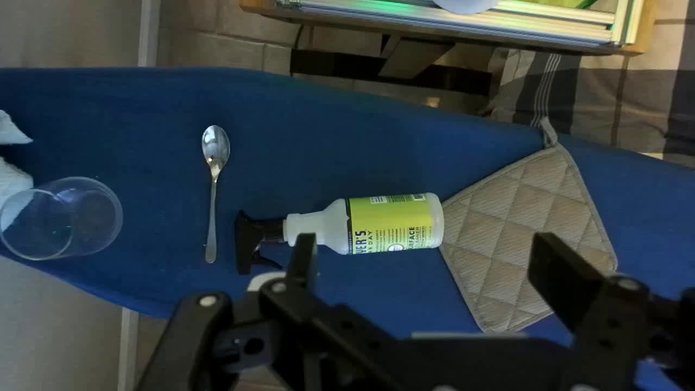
If I drew a straight line from the board near (336, 146) to the spoon near (215, 163), how long would it be? Report lengths in cm.
=> 15.1
Is the distance from the camera to the spoon near (215, 163) smaller than the distance from the camera to the point at (263, 25)? (yes/no)
=> yes
Guess how far the board near (336, 146) is from the lens. Report lengths in cm.
=> 50.8
Checking: how far is the point at (378, 241) from my camera right now? Report lengths in cm.
=> 46.2
Camera-to-point at (366, 199) range? Report lengths in cm.
=> 47.9
What depth does the camera see the point at (648, 164) at? Report lengths in cm.
=> 53.1
Depth of the point at (116, 264) from the viewer? Report lengths in cm.
=> 51.0
From the camera, how far is the point at (604, 166)? Report lengths in cm.
=> 52.7
